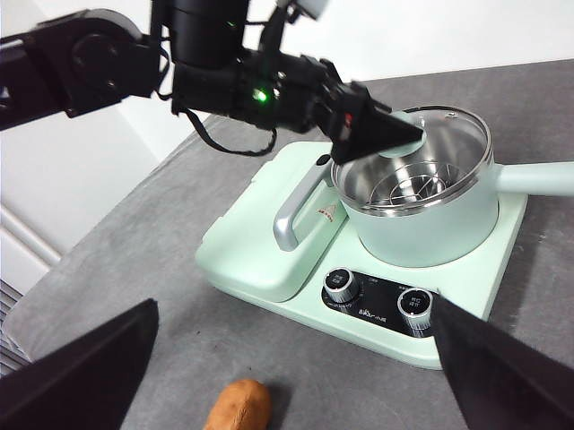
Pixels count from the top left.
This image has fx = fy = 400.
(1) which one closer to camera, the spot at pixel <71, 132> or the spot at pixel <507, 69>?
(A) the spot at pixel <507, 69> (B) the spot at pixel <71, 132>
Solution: A
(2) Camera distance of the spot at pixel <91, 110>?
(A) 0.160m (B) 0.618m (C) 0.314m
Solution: C
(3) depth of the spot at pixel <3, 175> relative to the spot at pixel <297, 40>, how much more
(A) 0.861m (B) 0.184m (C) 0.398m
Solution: C
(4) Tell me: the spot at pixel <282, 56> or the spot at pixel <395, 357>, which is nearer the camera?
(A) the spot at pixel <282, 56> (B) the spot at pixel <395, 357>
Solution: A
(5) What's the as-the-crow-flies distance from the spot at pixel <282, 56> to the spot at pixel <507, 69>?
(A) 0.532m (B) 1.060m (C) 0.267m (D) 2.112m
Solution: A
